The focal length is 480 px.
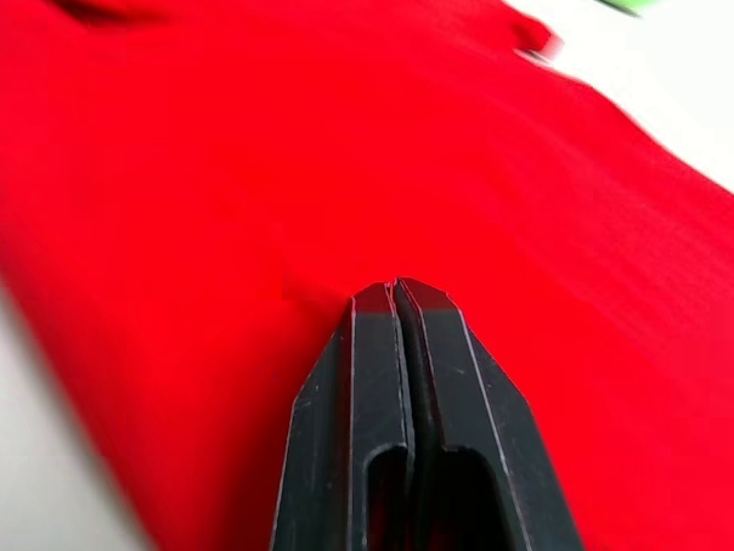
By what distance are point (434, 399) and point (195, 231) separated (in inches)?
2.68

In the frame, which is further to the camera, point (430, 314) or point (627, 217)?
point (627, 217)

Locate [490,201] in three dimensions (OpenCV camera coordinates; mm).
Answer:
(35, -21, 135)

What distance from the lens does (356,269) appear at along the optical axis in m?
0.11

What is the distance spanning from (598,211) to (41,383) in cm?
15.2

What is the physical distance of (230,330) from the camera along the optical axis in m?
0.09

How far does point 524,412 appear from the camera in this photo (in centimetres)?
6.2

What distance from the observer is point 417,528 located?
6.0cm

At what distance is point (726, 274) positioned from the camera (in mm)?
145

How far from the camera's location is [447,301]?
7.8cm

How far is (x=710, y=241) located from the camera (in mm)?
157

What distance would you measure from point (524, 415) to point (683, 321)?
0.294ft

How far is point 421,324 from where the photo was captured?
0.07 metres

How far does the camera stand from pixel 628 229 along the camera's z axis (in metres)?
0.15

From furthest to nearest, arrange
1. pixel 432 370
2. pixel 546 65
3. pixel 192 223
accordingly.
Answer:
pixel 546 65 > pixel 192 223 > pixel 432 370

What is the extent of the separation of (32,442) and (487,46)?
22.7cm

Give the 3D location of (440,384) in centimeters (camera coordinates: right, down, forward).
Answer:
(0.9, 1.4, 6.2)

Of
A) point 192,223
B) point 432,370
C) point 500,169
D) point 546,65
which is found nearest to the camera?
point 432,370

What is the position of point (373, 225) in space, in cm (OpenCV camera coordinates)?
(0.2, -1.2, 11.6)

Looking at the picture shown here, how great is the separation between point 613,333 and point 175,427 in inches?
3.89

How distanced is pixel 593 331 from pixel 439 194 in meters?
0.05

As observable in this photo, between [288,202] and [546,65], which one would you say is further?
[546,65]

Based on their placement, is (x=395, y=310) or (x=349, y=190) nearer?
(x=395, y=310)
